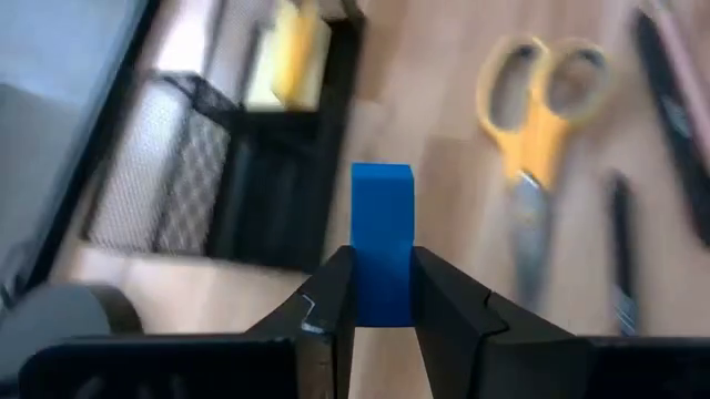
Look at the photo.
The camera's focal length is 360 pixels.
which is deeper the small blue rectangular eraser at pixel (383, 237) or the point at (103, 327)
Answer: The point at (103, 327)
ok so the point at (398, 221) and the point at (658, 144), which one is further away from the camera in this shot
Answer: The point at (658, 144)
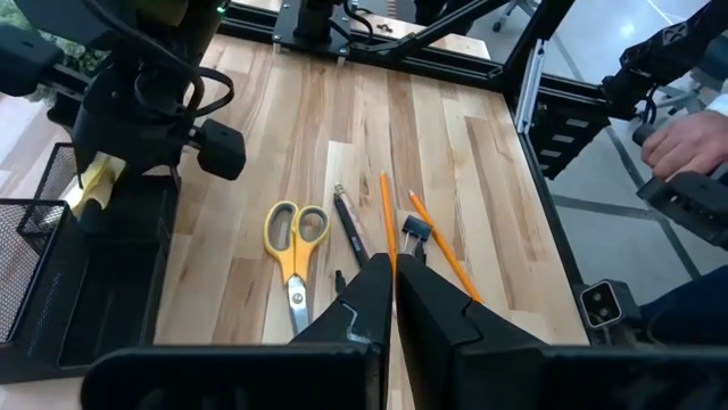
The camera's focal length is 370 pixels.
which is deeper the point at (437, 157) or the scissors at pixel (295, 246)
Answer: The point at (437, 157)
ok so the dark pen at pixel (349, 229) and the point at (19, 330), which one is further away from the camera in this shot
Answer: The dark pen at pixel (349, 229)
